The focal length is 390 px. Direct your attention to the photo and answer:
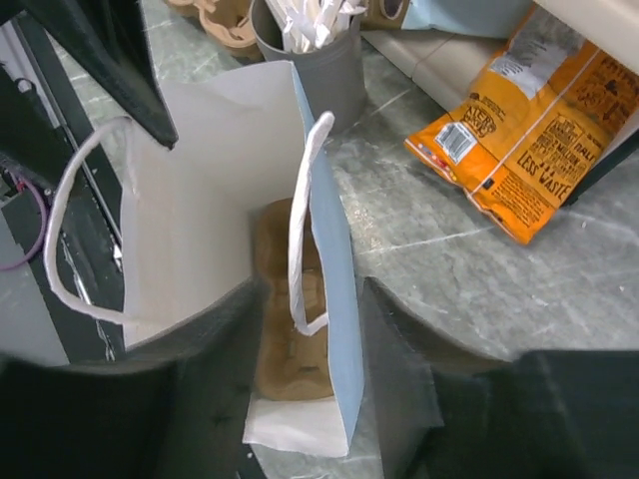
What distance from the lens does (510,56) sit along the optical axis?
423 mm

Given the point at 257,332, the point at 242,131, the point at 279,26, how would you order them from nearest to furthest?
the point at 257,332 < the point at 242,131 < the point at 279,26

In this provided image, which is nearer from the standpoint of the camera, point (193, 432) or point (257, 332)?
point (193, 432)

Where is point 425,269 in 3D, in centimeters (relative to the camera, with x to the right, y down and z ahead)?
(11.4, 3.8, 45.2)

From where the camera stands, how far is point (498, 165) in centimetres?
40.8

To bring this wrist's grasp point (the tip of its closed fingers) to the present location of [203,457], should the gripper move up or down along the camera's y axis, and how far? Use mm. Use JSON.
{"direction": "down", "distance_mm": 28}

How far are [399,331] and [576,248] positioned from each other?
16.91 inches

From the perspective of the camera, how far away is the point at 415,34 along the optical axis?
0.49 metres

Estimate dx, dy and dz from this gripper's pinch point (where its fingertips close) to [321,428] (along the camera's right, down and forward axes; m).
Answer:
(0.003, 0.076, 0.043)

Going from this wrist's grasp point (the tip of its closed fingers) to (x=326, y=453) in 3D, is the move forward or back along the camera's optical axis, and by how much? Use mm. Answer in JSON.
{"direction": "forward", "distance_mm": 36}

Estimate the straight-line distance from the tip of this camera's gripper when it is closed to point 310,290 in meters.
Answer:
0.28

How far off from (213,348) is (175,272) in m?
0.18

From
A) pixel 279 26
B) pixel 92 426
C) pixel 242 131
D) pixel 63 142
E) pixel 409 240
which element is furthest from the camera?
pixel 63 142

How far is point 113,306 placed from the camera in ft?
1.62

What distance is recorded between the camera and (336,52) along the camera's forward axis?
375 millimetres

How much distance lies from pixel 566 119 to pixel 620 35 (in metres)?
0.18

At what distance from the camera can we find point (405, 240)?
0.46 m

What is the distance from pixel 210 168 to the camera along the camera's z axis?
32.2 cm

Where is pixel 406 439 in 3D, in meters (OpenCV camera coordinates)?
(0.015, 0.037, 0.072)

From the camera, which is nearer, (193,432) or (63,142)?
(193,432)

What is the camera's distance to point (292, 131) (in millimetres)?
304

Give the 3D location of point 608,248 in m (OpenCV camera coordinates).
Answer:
(0.310, 0.013, 0.428)

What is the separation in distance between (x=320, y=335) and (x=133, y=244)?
0.27 metres

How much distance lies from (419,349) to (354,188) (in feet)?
1.37

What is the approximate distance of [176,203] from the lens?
27.0 centimetres

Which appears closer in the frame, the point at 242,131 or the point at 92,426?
the point at 92,426

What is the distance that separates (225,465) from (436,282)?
0.38 meters
